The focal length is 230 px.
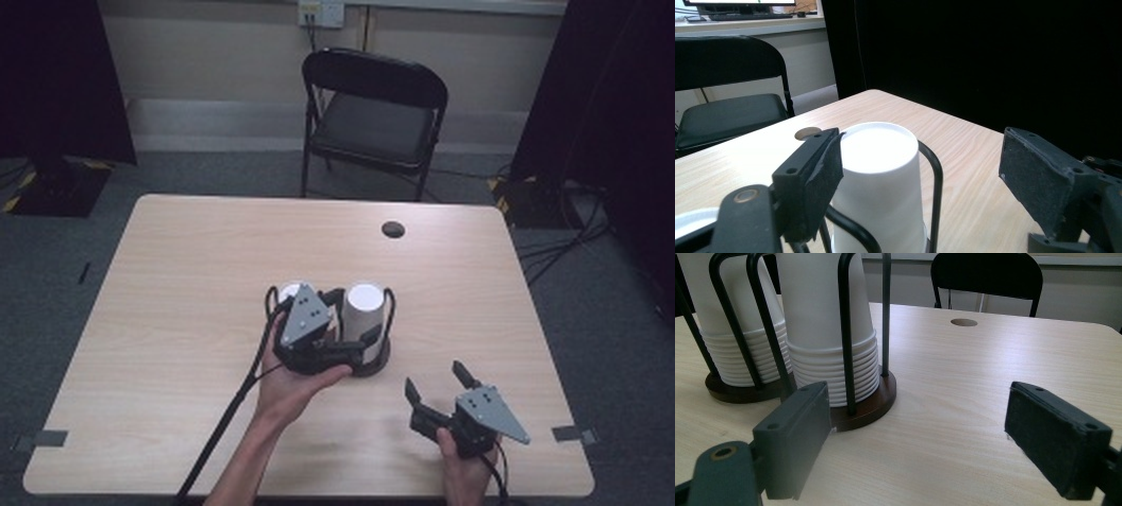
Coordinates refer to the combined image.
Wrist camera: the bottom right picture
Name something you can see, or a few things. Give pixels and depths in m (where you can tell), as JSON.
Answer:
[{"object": "black wire rails", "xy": [844, 332]}, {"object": "cup holder", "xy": [865, 404], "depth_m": 0.198}]

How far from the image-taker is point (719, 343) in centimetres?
20.0

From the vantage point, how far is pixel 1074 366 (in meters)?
0.28

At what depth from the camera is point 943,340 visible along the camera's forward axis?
35.2cm

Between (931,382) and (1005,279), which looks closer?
(931,382)

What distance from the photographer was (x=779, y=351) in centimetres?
18.6

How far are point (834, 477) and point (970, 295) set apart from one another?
4.879ft

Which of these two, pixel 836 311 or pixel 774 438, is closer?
pixel 774 438

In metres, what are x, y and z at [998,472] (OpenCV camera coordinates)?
(0.066, 0.062, 0.153)

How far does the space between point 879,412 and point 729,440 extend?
0.387ft

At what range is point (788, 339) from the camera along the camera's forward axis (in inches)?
7.28

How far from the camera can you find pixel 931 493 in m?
0.14

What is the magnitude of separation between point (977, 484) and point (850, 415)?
0.10m

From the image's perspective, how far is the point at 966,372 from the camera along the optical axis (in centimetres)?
26.9

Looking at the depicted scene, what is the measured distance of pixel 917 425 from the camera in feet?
0.63

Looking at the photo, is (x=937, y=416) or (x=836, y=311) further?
(x=937, y=416)

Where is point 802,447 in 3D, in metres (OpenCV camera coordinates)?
(-0.030, 0.021, 0.073)

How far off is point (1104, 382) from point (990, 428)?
0.545 ft
